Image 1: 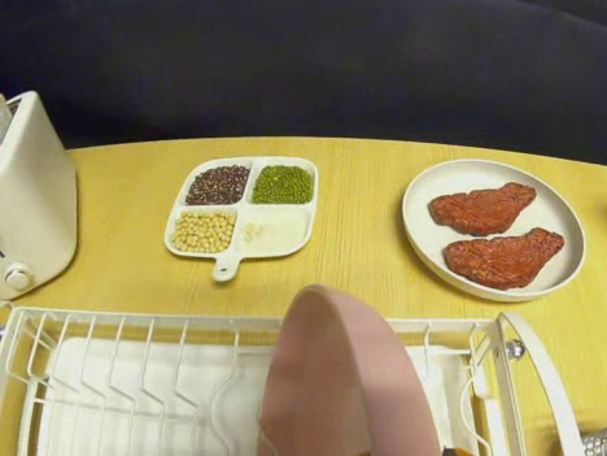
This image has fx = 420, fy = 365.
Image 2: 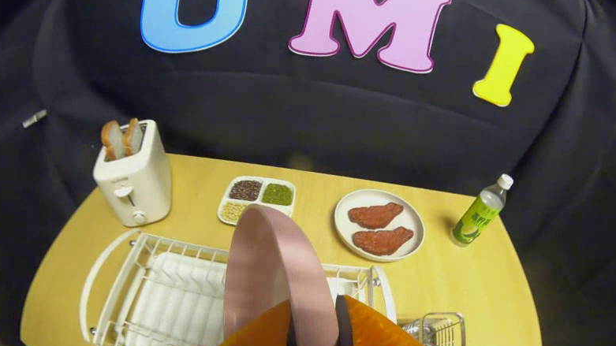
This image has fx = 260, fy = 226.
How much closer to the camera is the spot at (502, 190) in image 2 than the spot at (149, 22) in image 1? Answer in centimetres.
7.7 cm
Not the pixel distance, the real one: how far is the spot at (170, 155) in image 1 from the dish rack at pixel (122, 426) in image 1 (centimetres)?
39.8 cm
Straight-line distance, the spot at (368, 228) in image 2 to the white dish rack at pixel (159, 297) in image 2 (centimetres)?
44.3 cm
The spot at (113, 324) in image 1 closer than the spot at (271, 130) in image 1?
yes
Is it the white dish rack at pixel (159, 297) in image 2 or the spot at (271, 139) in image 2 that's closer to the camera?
the white dish rack at pixel (159, 297) in image 2
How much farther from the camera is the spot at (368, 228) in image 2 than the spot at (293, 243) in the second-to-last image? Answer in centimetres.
10.4 cm
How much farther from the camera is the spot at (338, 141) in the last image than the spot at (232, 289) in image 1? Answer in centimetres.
30.8 cm
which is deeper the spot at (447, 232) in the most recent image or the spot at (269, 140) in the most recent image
the spot at (269, 140) in the most recent image
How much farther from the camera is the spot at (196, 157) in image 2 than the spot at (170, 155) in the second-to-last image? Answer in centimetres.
12.0 cm
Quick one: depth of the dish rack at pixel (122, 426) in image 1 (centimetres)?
29.7 cm
